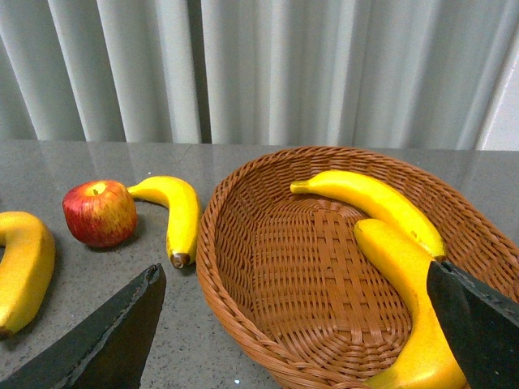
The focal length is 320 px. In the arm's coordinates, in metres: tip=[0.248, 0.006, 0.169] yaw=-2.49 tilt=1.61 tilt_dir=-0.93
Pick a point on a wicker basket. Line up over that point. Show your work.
Wicker basket: at (243, 267)
Spot straight below the gripper: below the picture
Gap right in the picture ≈ -0.026 m
Gap up in the picture ≈ 0.162 m
Picture right, in the arm's axes = (cos(yaw), sin(yaw)) = (cos(-2.49), sin(-2.49)) = (-0.795, -0.606)
Picture up, in the arm's axes = (-sin(yaw), cos(yaw)) = (0.606, -0.795)
Move = gap right × picture right + gap up × picture up = -0.026 × (-0.795, -0.606) + 0.162 × (0.606, -0.795) = (0.119, -0.113) m
New position = tip + move = (0.248, 0.006) + (0.119, -0.113) = (0.367, -0.107) m
Length of the move = √(0.119² + (-0.113)²) = 0.164 m
Lined up already (within 0.02 m)? 0.164 ≥ 0.02, so no
